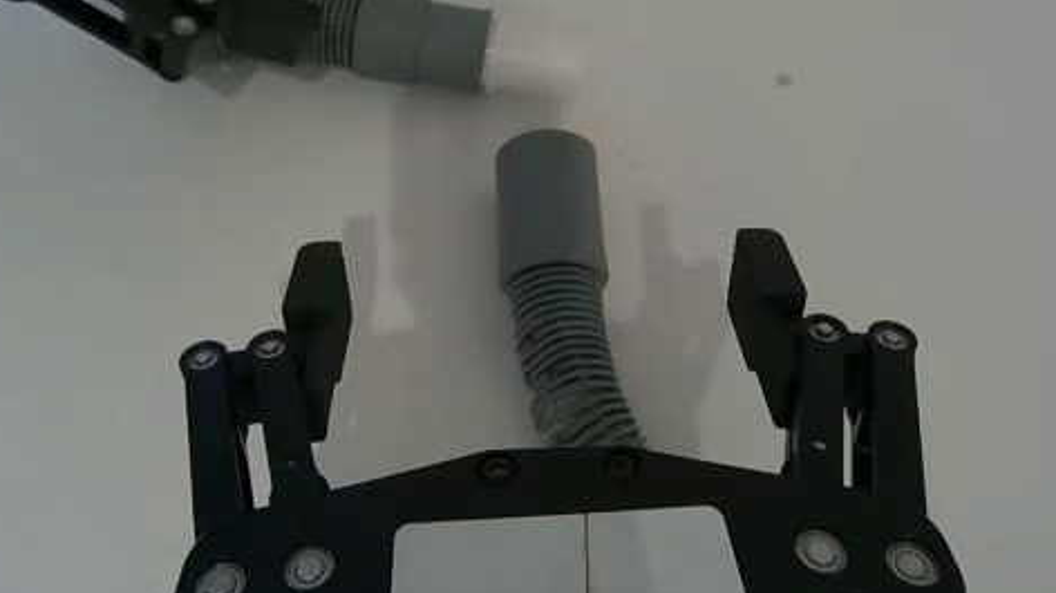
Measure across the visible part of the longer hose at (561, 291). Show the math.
Real span ~ 2.2 cm
Edge pixels: (509, 300), (606, 284)
Span in pixels = sqrt((606 - 509)**2 + (300 - 284)**2) = 98 px
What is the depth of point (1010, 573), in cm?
19.1
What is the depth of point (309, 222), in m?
0.222
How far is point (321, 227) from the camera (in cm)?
22.2
